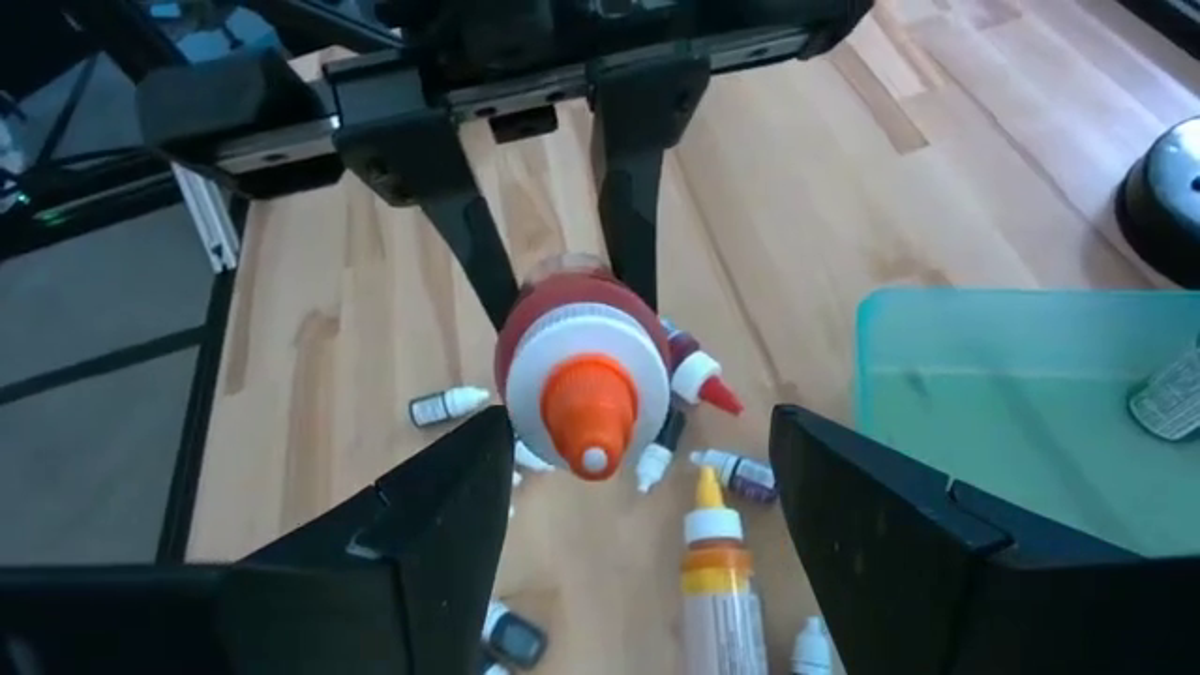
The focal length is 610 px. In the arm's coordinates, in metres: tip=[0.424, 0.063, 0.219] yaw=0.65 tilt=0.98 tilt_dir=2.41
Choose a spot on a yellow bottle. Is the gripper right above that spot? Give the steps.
Yellow bottle: at (722, 608)
Spot straight below the gripper: (656, 439)
Gap right in the image ≈ -0.007 m (measured in the arm's xy plane; from this camera angle, the point appears right of the landing spot)
Gap up in the image ≈ 0.005 m (measured in the arm's xy plane; from this camera angle, the point appears below the landing spot)
Image right, in the arm's axes = (cos(yaw), sin(yaw)) = (cos(0.65), sin(0.65)) = (0.796, 0.605)
Image up, in the arm's axes = (-sin(yaw), cos(yaw)) = (-0.605, 0.796)
Move = gap right × image right + gap up × image up = -0.007 × (0.796, 0.605) + 0.005 × (-0.605, 0.796) = (-0.009, 0.000) m
New position = tip + move = (0.424, 0.063) + (-0.009, 0.000) = (0.415, 0.063) m
Length of the move = √((-0.009)² + 0.000²) = 0.009 m
Lined up (within 0.02 m)? 0.009 < 0.02, so yes
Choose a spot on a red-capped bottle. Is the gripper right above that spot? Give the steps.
Red-capped bottle: at (698, 385)
Spot straight below the gripper: (656, 439)
Gap right in the image ≈ -0.008 m (measured in the arm's xy plane; from this camera angle, the point appears right of the landing spot)
Gap up in the image ≈ 0.120 m
Image right, in the arm's axes = (cos(yaw), sin(yaw)) = (cos(0.65), sin(0.65)) = (0.796, 0.605)
Image up, in the arm's axes = (-sin(yaw), cos(yaw)) = (-0.605, 0.796)
Move = gap right × image right + gap up × image up = -0.008 × (0.796, 0.605) + 0.120 × (-0.605, 0.796) = (-0.079, 0.091) m
New position = tip + move = (0.424, 0.063) + (-0.079, 0.091) = (0.345, 0.154) m
Length of the move = √((-0.079)² + 0.091²) = 0.121 m
Lined up (within 0.02 m)? 0.121 ≥ 0.02, so no
